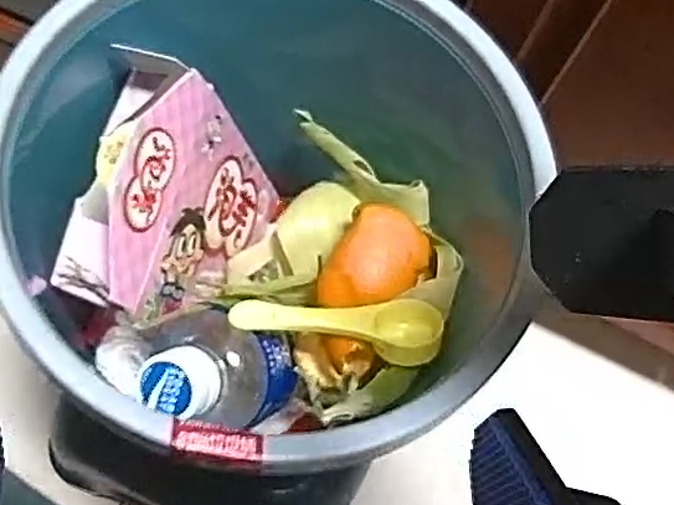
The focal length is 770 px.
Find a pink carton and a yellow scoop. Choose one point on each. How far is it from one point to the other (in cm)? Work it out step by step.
Pink carton: pixel (188, 197), depth ≈ 35.3 cm
Yellow scoop: pixel (401, 325), depth ≈ 32.1 cm
Gap in the image plane ≈ 10.9 cm
Depth gap = 35.3 − 32.1 = 3.2 cm
Total distance = √(gap in the image plane² + depth gap²) = √(10.9² + 3.2²) = 11.4 cm
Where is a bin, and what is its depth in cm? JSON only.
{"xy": [291, 24], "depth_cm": 36.5}
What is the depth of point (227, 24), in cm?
36.5
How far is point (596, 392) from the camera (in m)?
0.681
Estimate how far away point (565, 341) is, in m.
0.702
